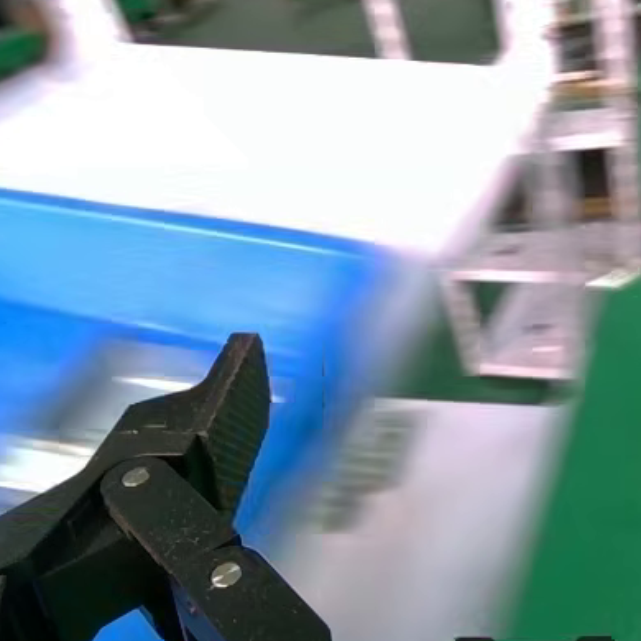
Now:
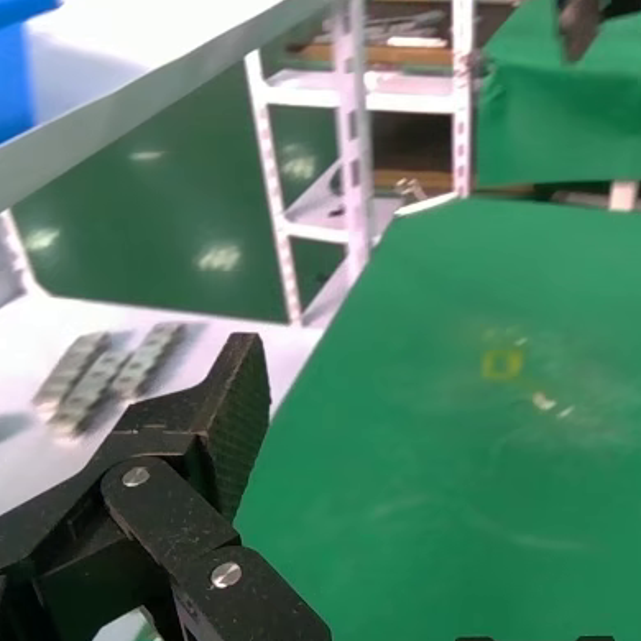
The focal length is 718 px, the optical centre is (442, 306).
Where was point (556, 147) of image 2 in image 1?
out of view
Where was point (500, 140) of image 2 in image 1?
out of view
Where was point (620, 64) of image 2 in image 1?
out of view
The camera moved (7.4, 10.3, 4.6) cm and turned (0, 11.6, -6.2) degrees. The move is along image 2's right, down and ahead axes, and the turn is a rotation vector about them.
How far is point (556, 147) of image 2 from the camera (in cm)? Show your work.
Match in image 1: out of view, so can't triangulate
Depth ~ 162.6 cm
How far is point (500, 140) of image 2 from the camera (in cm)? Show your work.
Match in image 1: out of view, so can't triangulate
Depth ~ 162.7 cm
